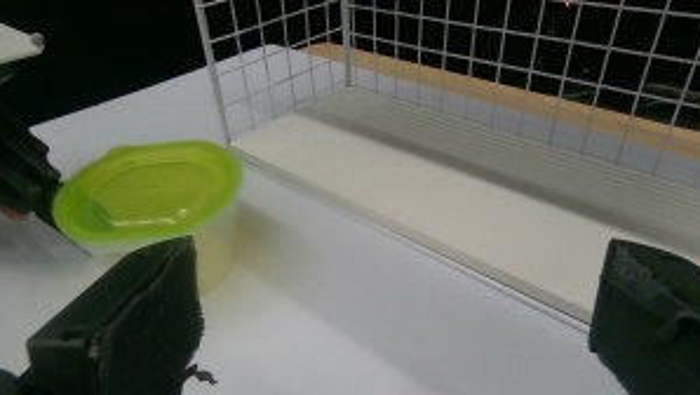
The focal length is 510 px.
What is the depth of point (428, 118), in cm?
44.6
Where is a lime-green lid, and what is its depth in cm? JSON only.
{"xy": [153, 191], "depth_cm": 32.8}
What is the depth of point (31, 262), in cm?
34.0
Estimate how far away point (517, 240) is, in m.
0.31
